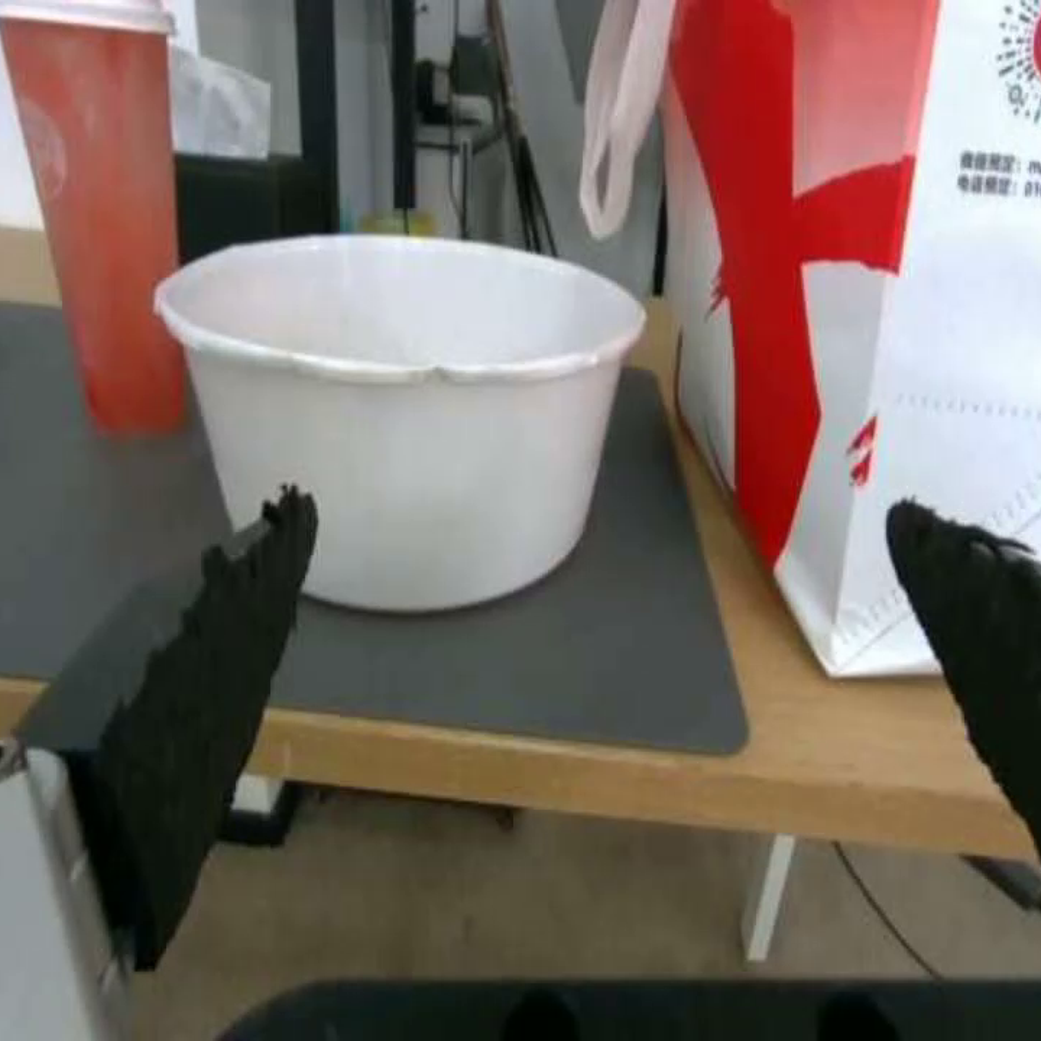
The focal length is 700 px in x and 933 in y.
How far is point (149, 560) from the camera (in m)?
0.337
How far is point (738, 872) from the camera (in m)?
1.252
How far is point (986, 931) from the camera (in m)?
1.196
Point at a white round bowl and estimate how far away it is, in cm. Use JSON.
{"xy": [404, 421], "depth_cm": 26.6}
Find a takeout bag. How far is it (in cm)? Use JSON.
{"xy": [1011, 318], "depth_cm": 25.6}
